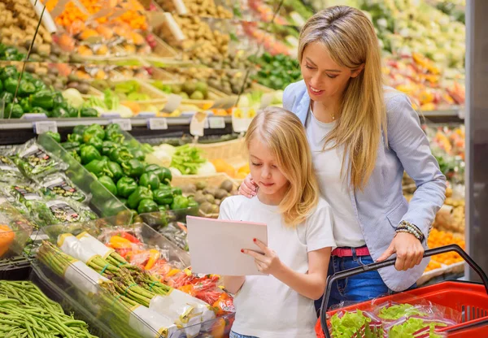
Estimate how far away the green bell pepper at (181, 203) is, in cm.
409.0
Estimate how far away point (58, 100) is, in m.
4.426
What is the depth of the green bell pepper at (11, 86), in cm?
417.2
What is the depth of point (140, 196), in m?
3.996
